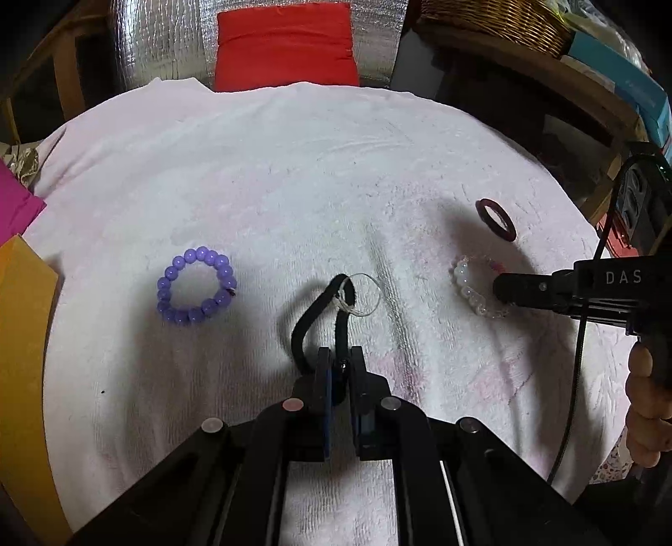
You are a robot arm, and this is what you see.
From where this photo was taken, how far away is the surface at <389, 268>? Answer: The camera is 161 millimeters from the surface at <389, 268>.
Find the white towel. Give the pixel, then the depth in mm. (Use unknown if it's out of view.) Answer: <293, 169>, 211 millimeters
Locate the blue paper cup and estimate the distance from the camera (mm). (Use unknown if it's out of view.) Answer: unknown
